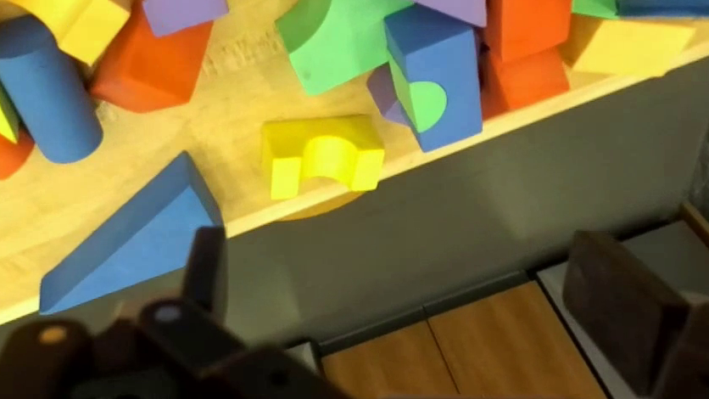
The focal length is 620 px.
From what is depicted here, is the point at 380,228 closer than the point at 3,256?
No

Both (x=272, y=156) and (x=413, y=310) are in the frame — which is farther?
(x=413, y=310)

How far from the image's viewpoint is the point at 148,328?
0.106m

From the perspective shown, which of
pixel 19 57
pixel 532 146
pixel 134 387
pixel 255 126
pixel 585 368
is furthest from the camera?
pixel 585 368

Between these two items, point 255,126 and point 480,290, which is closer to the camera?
point 255,126

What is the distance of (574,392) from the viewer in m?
2.155

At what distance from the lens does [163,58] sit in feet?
0.984

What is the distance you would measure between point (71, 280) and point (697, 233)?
243.6cm

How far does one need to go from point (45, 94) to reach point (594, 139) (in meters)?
1.965

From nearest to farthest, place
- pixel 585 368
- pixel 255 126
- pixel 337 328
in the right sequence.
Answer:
pixel 255 126, pixel 585 368, pixel 337 328

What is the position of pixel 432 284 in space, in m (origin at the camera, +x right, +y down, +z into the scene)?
(0.286, 0.320, 2.399)

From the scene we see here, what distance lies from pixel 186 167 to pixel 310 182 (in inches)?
4.04

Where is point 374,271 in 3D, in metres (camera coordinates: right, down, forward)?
(0.066, 0.252, 2.221)

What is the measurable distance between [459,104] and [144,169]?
20.7 centimetres

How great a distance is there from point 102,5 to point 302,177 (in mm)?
185

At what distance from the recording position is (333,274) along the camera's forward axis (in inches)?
85.40

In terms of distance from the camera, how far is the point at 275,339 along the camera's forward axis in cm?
237.8

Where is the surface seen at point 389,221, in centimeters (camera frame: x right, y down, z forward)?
(11.0, 7.2, 204.0)

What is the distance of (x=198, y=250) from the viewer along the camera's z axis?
13.9 centimetres

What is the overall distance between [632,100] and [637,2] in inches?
67.05

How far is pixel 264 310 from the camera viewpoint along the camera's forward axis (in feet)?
7.231

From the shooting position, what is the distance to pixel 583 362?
7.254 ft

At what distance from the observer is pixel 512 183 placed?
2.079 metres
